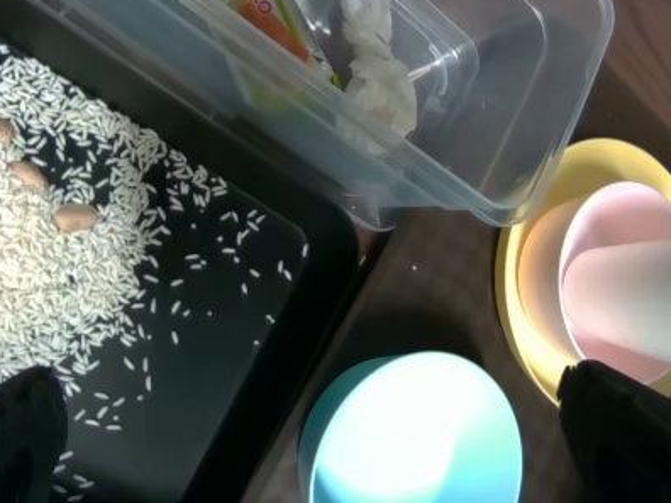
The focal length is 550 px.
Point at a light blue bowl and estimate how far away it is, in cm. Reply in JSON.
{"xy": [412, 432], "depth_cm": 30.5}
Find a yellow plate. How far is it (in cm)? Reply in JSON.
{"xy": [600, 161], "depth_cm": 36.8}
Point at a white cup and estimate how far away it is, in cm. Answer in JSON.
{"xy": [665, 297], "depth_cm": 28.6}
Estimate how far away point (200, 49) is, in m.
0.227
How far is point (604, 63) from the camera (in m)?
0.394
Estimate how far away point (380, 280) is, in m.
0.312
